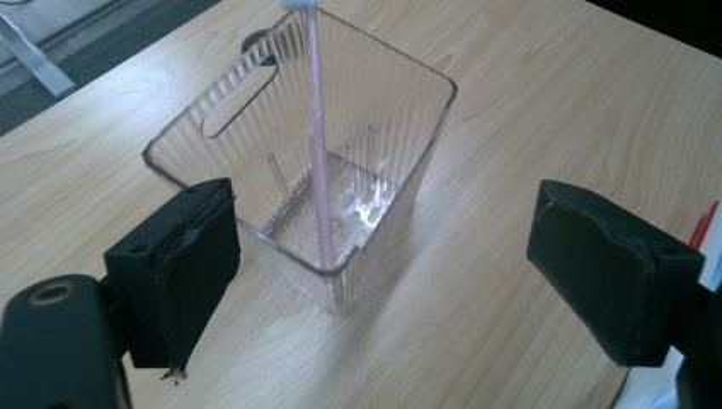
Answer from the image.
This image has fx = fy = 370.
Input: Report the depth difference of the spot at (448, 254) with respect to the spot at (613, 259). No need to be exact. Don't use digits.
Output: Seventeen centimetres.
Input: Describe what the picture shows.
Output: A clear ribbed container with a thin pink stick-like object in it sits on a light wood-grain table, with black gripper fingers on either side of the view.
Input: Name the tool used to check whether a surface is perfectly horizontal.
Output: A spirit level
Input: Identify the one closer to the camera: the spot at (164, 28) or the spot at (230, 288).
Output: The spot at (230, 288).
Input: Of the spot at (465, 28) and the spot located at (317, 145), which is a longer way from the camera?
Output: The spot at (465, 28).
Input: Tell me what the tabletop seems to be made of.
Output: Light wood or wood laminate
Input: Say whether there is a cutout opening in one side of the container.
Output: Yes, one side of the container has an elongated cutout.
